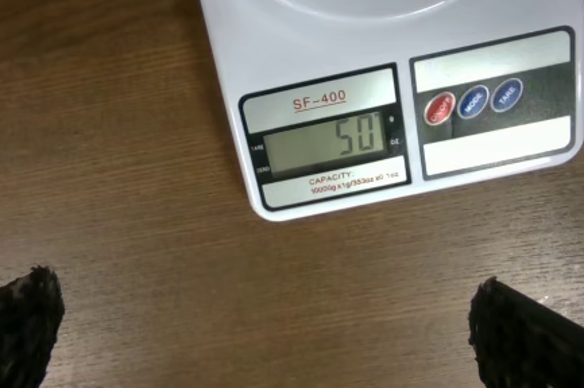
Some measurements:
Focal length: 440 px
Which way must you shift to be aligned with the scale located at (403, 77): left or right?
=> right
How much approach distance remains between the fingertips and the scale in inches?
=> 4 inches
how far from the red button are the gripper tips right now
(Unit: inches)
=> 5 inches
